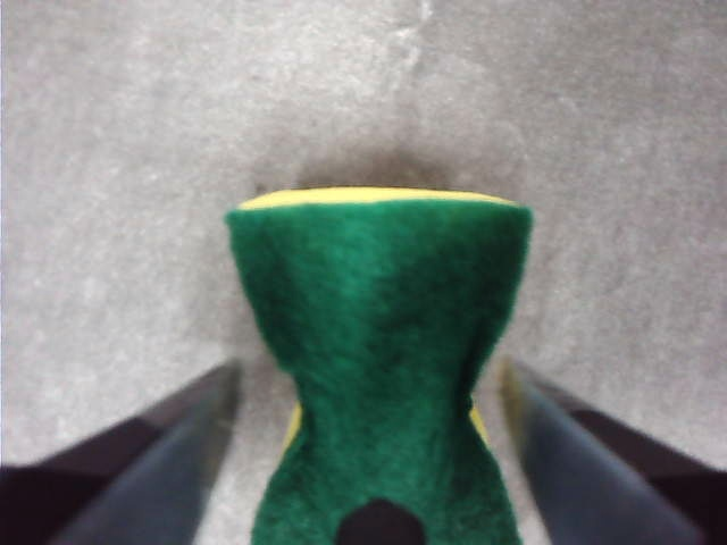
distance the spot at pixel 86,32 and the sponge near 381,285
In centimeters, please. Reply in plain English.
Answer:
A string stretched from the spot at pixel 86,32 to the sponge near 381,285 would measure 11.4 centimeters.
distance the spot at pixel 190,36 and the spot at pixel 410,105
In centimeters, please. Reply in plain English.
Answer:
A string stretched from the spot at pixel 190,36 to the spot at pixel 410,105 would measure 6.4 centimeters.
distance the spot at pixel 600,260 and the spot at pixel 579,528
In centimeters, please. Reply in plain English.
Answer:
A string stretched from the spot at pixel 600,260 to the spot at pixel 579,528 would measure 7.3 centimeters.
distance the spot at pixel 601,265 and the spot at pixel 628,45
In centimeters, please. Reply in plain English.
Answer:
A string stretched from the spot at pixel 601,265 to the spot at pixel 628,45 would measure 6.0 centimeters.
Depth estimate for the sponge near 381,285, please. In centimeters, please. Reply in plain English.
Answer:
From where the picture was taken, the sponge near 381,285 is about 10.4 centimeters away.
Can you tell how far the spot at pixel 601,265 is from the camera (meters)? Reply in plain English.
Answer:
From the viewpoint of this photo, the spot at pixel 601,265 is 0.142 meters away.
